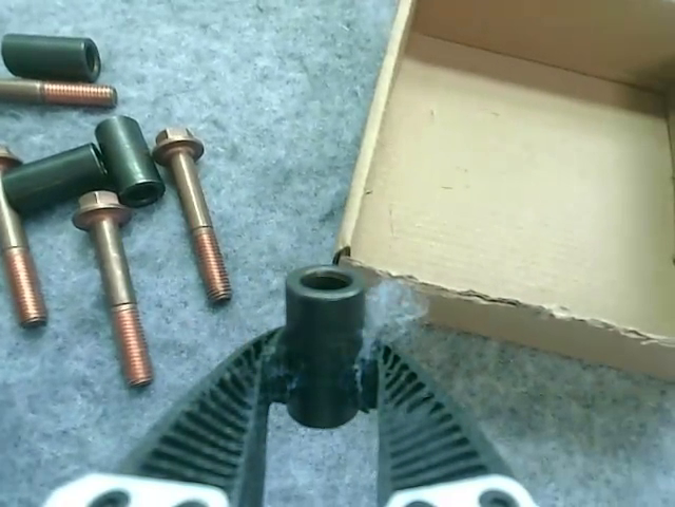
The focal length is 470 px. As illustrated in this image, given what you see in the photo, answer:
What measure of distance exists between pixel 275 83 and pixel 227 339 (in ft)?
0.405

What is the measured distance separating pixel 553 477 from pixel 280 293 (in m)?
0.122

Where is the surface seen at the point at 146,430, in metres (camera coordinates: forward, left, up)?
(0.166, 0.071, -0.061)

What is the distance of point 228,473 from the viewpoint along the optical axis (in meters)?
0.081

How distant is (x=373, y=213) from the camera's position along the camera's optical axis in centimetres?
20.5

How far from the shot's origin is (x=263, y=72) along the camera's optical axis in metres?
0.229

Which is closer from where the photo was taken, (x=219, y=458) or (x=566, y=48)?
(x=219, y=458)

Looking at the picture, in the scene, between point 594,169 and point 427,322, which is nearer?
point 427,322

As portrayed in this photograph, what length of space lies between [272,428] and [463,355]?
0.077m

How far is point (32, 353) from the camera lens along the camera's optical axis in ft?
0.561

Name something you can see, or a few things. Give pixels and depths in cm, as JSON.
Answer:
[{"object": "cardboard box", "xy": [496, 301], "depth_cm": 14.5}, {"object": "upright sleeve", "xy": [324, 318], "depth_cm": 10.6}]

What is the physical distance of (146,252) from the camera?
190 mm

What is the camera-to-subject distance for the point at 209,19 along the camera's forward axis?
23.8 centimetres

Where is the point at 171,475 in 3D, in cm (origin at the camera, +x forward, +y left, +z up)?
(7.8, 2.9, -3.6)

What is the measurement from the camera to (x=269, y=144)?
21.4cm

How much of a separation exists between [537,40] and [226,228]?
176mm

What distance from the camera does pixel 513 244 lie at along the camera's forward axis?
0.675 feet

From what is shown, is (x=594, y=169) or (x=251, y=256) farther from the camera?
(x=594, y=169)
